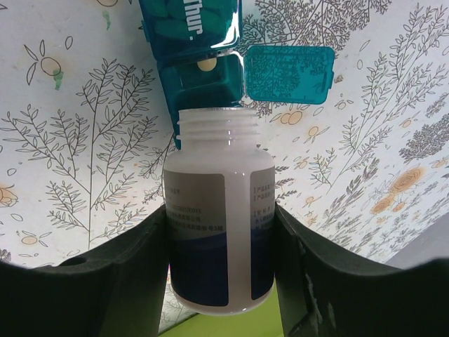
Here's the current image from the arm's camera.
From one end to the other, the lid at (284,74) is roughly 4 centimetres.
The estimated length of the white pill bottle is 8 centimetres.
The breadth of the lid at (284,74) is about 3 centimetres.
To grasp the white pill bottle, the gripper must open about 5 centimetres.
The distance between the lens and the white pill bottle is 10 centimetres.
